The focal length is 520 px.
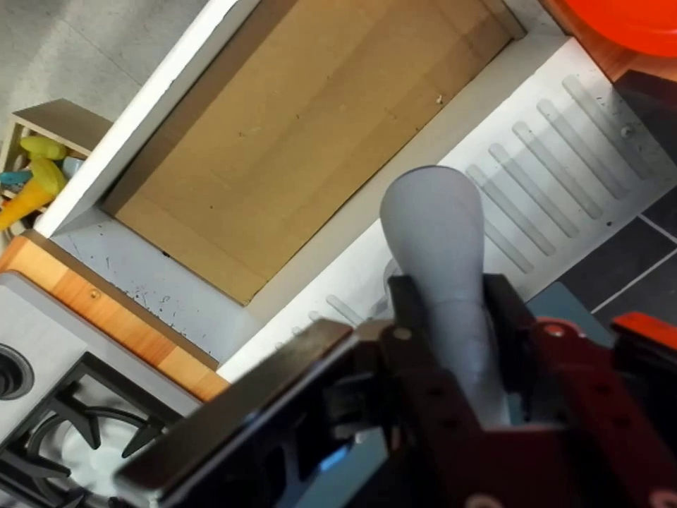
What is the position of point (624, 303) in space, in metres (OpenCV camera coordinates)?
(0.156, 0.027, 0.275)

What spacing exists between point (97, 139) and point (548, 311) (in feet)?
2.540

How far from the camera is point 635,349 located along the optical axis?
0.384 feet

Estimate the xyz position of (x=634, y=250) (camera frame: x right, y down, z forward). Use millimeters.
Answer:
(174, -2, 295)

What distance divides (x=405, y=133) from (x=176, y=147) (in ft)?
0.582

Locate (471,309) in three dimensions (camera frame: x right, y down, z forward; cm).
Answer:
(4.1, 1.7, 15.6)

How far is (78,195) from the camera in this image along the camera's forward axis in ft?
1.153

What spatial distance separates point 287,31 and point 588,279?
0.263 m

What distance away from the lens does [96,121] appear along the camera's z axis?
835mm

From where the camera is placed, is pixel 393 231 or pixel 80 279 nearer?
pixel 393 231

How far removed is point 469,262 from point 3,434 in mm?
400

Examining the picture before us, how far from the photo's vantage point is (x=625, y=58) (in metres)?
0.277

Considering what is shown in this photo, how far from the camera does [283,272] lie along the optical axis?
442 mm

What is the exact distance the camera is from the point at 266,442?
10.6 cm

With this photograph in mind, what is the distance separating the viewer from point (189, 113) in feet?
1.295

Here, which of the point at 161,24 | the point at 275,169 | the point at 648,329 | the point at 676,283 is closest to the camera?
the point at 648,329

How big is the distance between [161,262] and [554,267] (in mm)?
306

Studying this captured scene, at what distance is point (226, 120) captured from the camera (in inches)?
15.64

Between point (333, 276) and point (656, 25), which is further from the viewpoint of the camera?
point (333, 276)

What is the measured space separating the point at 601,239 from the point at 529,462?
27.3 centimetres

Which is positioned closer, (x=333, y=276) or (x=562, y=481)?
(x=562, y=481)

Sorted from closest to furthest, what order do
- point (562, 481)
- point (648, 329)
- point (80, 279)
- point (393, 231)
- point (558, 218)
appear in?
point (562, 481) < point (648, 329) < point (393, 231) < point (558, 218) < point (80, 279)

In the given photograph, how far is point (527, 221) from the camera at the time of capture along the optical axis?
1.050 feet
